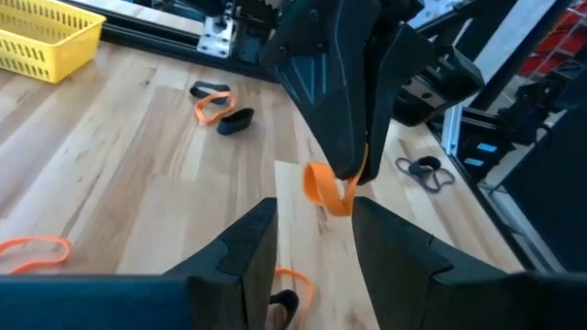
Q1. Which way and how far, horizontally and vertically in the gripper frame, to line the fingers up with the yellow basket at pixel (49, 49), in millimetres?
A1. 271 mm to the left and 51 mm up

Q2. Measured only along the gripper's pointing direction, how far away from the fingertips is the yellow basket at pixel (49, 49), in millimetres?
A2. about 259 mm

